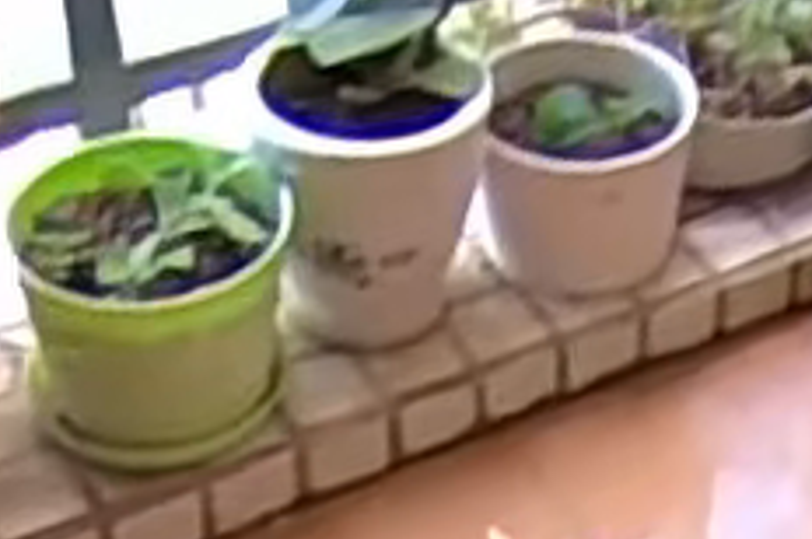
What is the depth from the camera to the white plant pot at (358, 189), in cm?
112.2
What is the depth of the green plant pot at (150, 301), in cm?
105.8
